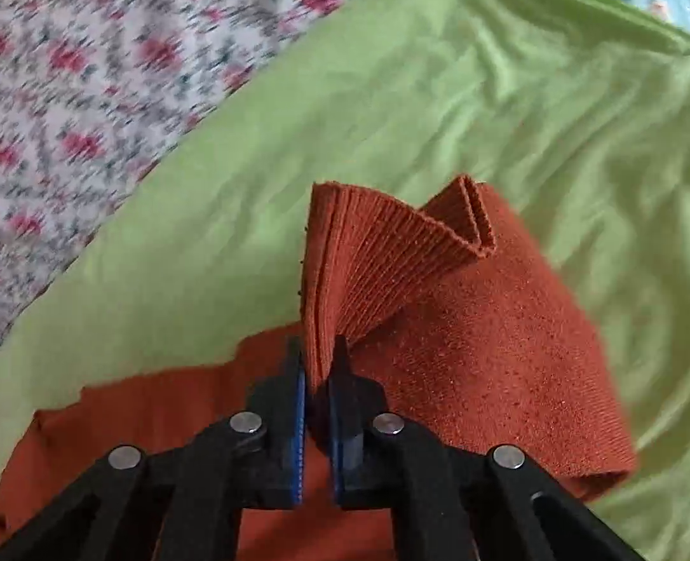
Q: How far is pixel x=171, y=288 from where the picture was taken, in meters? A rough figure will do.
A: It's about 0.33 meters away.
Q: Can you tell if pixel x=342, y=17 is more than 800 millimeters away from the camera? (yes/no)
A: no
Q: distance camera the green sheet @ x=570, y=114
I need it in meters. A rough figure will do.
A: Maybe 0.21 meters.
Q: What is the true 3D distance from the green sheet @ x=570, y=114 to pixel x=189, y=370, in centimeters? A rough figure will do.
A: Looks like 33 centimeters.
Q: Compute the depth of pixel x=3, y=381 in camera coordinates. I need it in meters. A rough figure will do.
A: It's about 0.47 meters away.
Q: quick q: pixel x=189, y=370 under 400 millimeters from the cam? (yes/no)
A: yes
